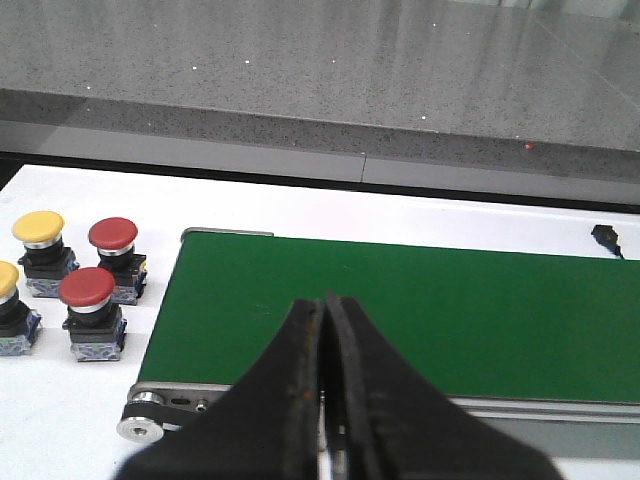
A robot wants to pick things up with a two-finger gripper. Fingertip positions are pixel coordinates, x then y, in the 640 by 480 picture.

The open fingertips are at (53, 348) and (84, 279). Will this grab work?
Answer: Yes

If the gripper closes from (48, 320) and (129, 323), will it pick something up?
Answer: Yes

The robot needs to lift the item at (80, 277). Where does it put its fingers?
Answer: [[50, 324], [133, 299]]

